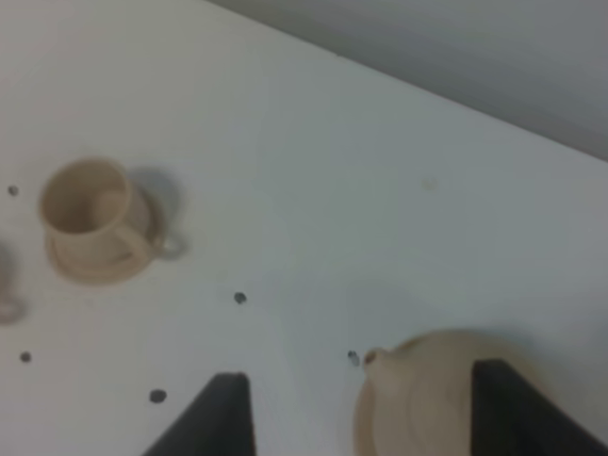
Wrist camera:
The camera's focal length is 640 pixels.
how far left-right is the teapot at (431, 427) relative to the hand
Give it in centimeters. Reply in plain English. The left-right offset of the teapot at (431, 427) with respect to the end effector is 4.1 cm right.
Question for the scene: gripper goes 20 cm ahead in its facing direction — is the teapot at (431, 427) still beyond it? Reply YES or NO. NO
